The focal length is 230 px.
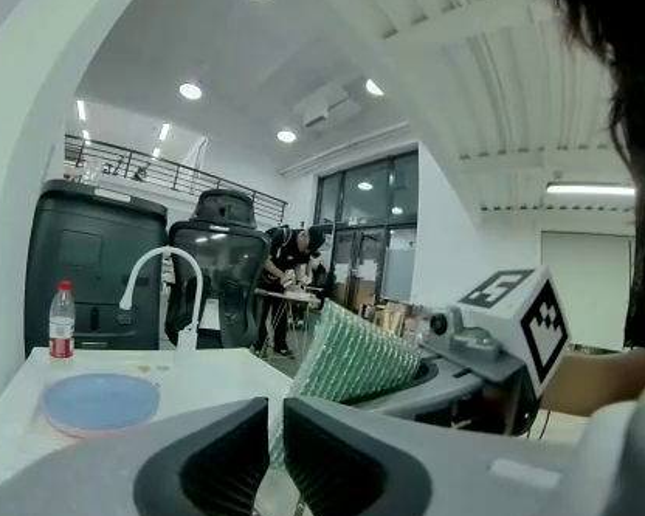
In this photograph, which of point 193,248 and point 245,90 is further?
point 245,90

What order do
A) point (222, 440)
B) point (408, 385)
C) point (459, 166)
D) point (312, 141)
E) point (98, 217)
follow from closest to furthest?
point (222, 440)
point (408, 385)
point (98, 217)
point (459, 166)
point (312, 141)

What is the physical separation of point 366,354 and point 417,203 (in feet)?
21.365

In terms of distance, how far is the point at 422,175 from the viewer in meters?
5.579

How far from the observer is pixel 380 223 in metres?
6.666

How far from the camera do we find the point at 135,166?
16.082 ft

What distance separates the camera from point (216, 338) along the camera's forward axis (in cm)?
107.7

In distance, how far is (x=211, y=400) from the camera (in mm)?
472

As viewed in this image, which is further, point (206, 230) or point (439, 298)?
point (439, 298)

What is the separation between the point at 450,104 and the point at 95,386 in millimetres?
3071

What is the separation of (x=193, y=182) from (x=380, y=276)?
5995 millimetres

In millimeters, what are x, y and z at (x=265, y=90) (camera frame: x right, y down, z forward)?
(-1216, -4166, 5101)

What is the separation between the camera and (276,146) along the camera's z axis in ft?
24.141

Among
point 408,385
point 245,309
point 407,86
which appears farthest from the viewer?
point 407,86

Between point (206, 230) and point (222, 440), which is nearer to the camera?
point (222, 440)

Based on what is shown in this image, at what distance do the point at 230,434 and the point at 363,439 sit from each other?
47 millimetres

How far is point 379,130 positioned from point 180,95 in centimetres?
516.2

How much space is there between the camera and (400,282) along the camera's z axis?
588.7cm

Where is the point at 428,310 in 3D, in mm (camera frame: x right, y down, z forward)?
(2240, 1052, 4757)

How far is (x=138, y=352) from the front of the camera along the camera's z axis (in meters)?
0.541

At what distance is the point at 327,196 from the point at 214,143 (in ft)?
13.427

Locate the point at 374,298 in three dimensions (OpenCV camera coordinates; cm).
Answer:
(139.6, 105.1, 622.7)

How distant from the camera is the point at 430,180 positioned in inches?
213.46
